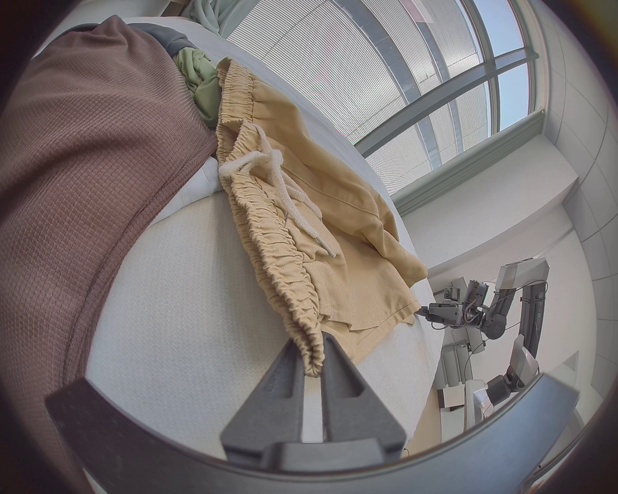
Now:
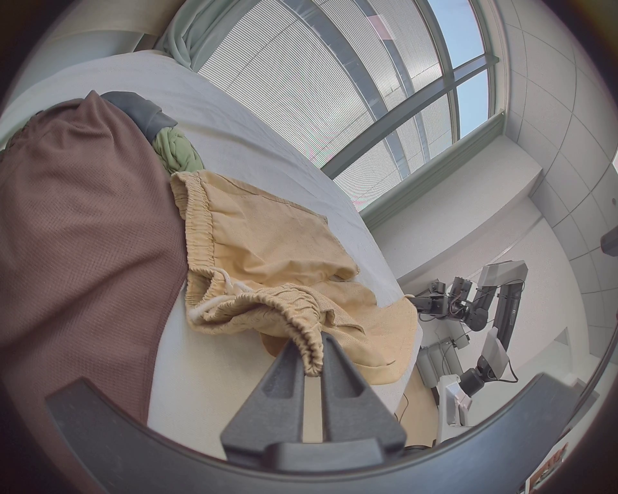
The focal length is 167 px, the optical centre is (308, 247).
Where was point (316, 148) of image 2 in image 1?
[347, 130]
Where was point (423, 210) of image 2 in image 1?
[452, 205]
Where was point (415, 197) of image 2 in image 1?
[445, 191]
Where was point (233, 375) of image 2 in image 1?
[238, 378]
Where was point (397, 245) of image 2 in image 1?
[422, 240]
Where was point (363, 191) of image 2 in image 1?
[392, 178]
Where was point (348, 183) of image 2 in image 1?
[377, 169]
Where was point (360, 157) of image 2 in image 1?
[391, 141]
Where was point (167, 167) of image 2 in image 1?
[186, 80]
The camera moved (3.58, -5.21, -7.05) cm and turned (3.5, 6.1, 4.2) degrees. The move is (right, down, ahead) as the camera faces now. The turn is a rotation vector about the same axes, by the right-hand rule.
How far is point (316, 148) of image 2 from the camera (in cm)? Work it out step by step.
Match in image 1: (347, 130)
Lens distortion: too large to triangulate
Depth ≈ 132.3 cm
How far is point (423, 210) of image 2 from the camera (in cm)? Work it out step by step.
Match in image 1: (452, 205)
Lens distortion: too large to triangulate
Depth ≈ 187.4 cm
